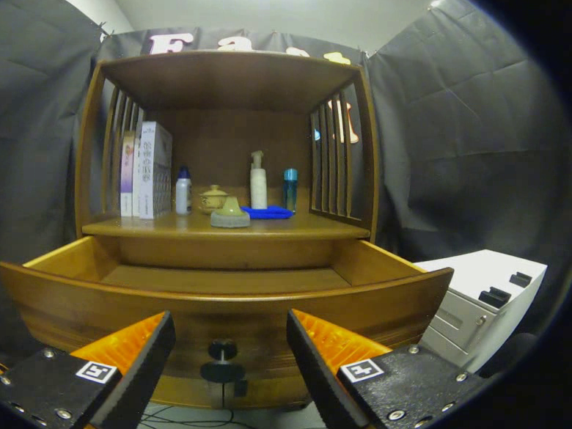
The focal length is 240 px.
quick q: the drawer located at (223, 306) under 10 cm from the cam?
Nope.

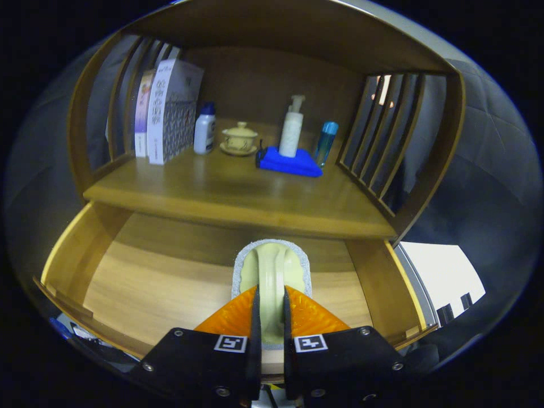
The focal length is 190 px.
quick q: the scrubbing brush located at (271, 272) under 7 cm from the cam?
Nope.

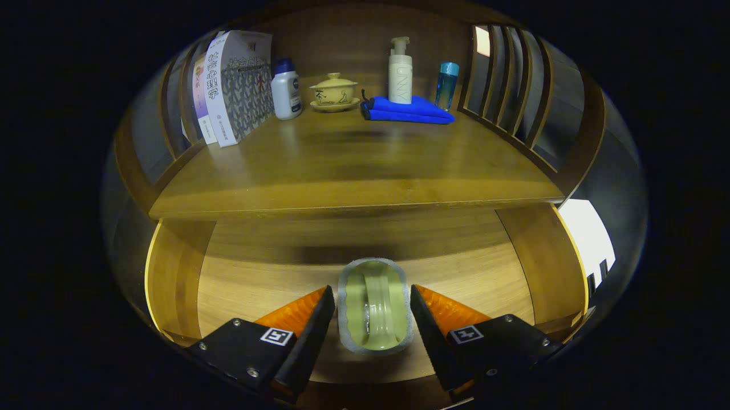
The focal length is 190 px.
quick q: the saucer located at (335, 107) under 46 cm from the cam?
Yep.

